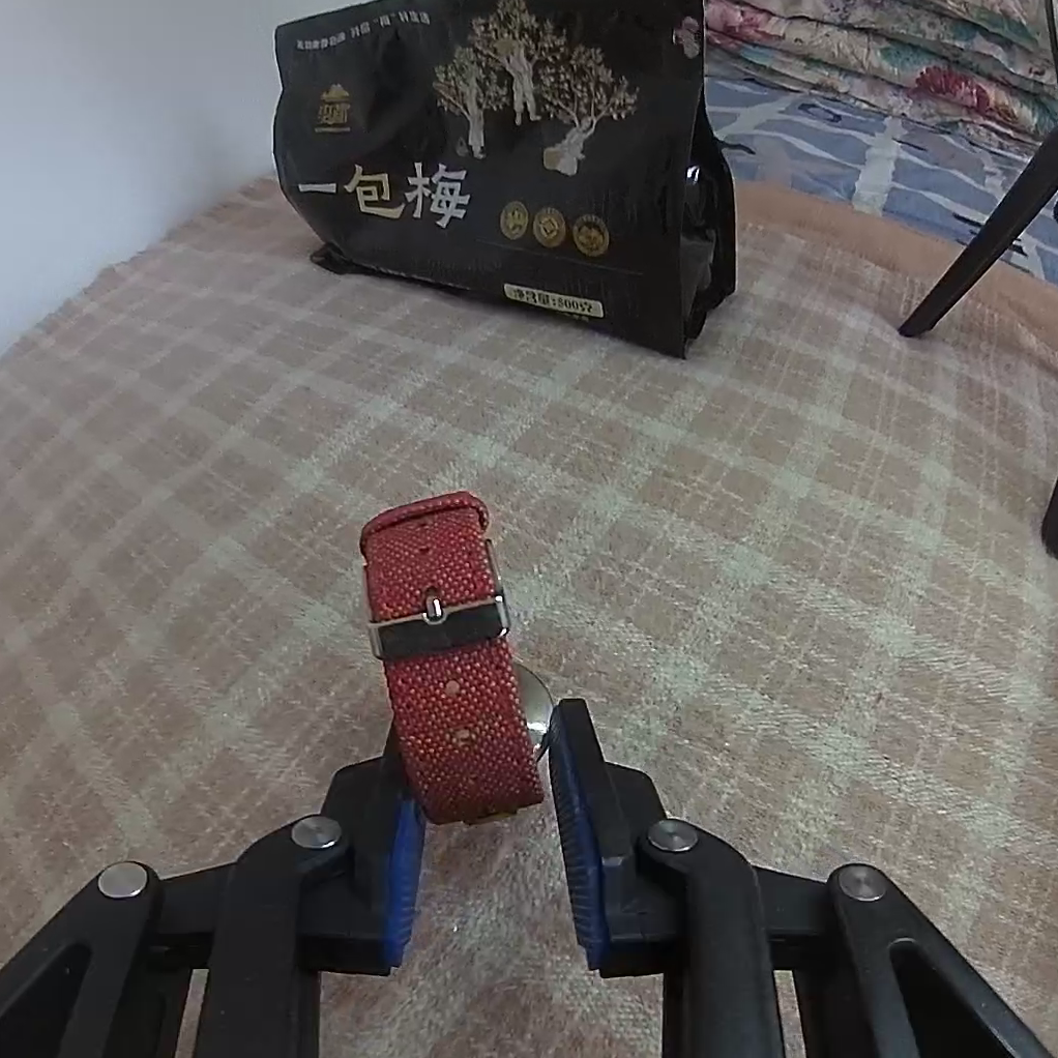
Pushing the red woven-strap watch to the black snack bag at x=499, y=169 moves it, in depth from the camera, farther
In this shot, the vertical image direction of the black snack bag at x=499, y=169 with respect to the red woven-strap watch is up.
